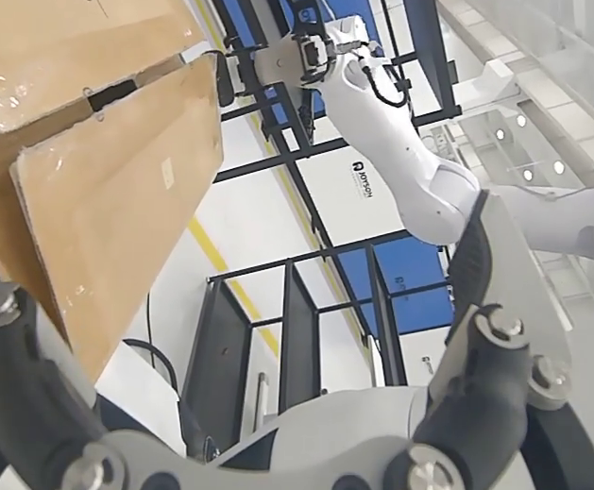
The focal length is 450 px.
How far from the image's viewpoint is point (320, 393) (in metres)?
1.782

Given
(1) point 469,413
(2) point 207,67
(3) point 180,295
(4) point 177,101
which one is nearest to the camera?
(1) point 469,413

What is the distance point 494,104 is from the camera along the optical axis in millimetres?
5735

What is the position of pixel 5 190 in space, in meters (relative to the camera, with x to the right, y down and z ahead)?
(-0.122, -0.022, 0.178)

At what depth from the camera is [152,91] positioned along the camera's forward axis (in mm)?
286

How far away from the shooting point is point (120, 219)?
239 mm

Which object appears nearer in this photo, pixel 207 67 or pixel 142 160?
pixel 142 160

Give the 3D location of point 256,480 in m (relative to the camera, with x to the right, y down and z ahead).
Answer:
(-0.005, 0.029, 0.061)

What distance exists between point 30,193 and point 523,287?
0.161m

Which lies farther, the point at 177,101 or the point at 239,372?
the point at 239,372

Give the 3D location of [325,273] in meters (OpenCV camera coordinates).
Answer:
(0.209, 0.207, 3.513)

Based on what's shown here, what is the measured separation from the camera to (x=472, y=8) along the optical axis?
5.879m

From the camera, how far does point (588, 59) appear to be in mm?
5000

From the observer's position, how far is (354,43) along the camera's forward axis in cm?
50.3

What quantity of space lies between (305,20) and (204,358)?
1539 mm

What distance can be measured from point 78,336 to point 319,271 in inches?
127.14

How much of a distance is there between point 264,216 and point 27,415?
2952mm

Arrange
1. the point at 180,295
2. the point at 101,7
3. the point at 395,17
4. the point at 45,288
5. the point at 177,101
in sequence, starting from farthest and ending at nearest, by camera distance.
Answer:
the point at 395,17
the point at 180,295
the point at 177,101
the point at 101,7
the point at 45,288

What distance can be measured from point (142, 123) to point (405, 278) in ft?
10.588

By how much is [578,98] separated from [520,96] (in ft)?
2.272

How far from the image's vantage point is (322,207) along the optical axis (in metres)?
3.503

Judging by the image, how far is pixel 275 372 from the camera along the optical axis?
244.1 centimetres

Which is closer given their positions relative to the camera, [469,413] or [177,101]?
[469,413]
